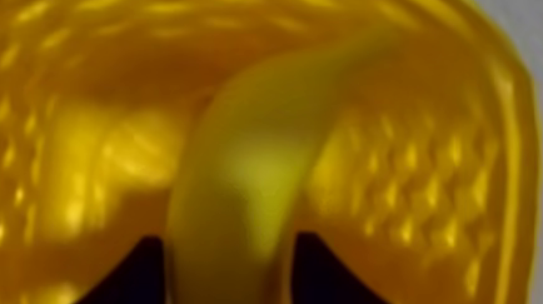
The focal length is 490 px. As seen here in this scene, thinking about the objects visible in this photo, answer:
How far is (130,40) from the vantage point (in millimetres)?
176

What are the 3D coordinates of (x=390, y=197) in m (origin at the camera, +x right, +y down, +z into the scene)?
(0.048, 0.018, 0.191)

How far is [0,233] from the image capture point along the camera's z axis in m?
0.153

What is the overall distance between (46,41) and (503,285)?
171 millimetres

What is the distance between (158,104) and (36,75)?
5.8 centimetres

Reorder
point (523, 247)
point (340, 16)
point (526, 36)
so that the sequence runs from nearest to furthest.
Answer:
point (523, 247), point (340, 16), point (526, 36)

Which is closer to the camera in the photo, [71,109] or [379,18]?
[379,18]

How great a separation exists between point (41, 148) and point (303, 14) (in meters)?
0.111

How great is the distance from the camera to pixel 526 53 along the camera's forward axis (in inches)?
10.41

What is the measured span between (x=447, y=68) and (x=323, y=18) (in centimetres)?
4.7

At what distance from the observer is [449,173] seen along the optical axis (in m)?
0.167

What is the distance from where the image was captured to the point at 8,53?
0.436 ft

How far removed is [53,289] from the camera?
0.580 ft

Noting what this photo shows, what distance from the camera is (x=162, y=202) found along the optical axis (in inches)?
7.94

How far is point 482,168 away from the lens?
0.511 ft

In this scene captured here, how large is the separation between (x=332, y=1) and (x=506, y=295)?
11.3cm

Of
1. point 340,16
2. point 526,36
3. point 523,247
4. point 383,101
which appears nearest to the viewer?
point 523,247

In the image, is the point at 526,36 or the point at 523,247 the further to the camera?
the point at 526,36

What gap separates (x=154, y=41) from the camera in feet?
0.601

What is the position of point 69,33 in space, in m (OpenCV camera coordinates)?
(-0.070, -0.042, 0.155)

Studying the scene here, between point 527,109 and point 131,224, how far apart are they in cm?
15.8

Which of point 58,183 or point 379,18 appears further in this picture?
point 58,183

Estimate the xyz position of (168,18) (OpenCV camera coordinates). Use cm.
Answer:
(-3.8, -4.9, 17.1)
